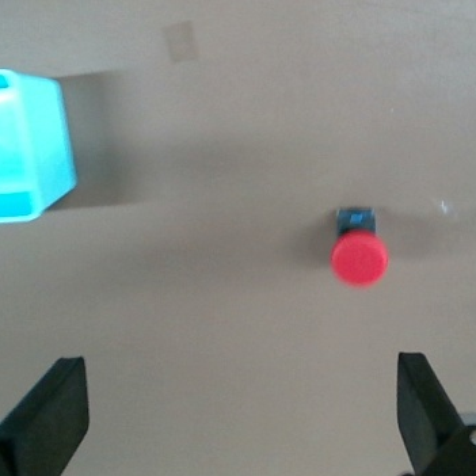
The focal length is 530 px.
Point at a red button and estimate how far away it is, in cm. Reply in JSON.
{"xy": [360, 254], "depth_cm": 36.0}
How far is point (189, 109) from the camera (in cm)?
42.4
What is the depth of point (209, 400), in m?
0.472
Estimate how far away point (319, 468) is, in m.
0.474
